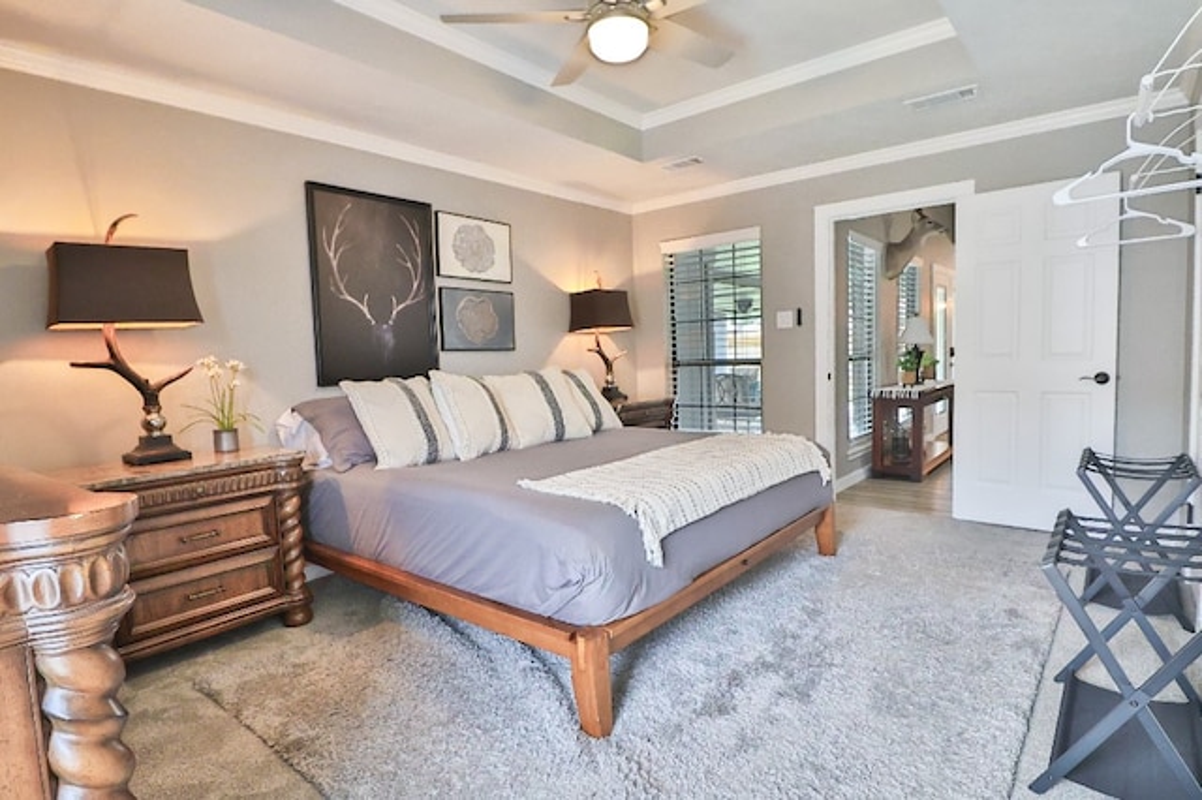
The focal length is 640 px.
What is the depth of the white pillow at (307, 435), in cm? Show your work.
Opposite edges: (278, 418), (331, 467)
Physical span: about 34.6 cm
Apparent span = sqrt((331 - 278)^2 + (467 - 418)^2) = 72 px
Distance = focal length * physical span / apparent span = 640 * 34.6 / 72 = 307.6 cm
